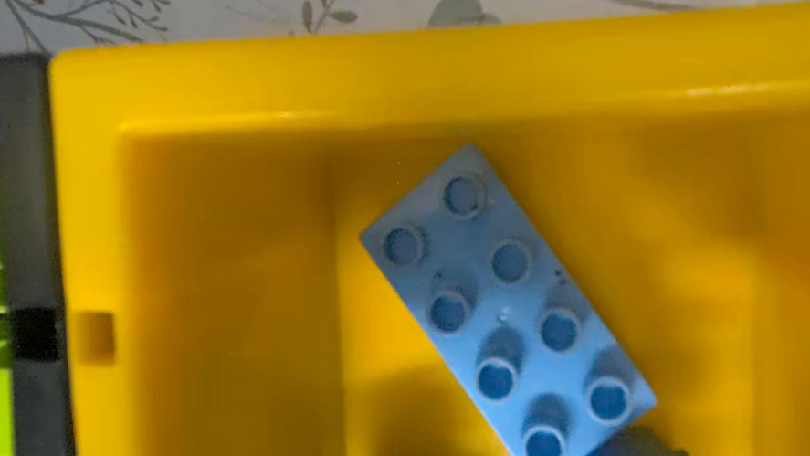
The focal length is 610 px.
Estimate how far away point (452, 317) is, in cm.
12.8
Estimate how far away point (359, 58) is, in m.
0.073
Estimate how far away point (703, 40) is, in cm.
6.7
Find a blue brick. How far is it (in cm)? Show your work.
Pixel: (526, 346)
Edge pixels: (414, 189), (598, 446)
Apparent size = sqrt((598 - 414)^2 + (446 - 189)^2) = 316 px
True size ≈ 6.2 cm
Distance = focal length * true size / apparent size = 610 * 6.2 / 316 = 12.0 cm
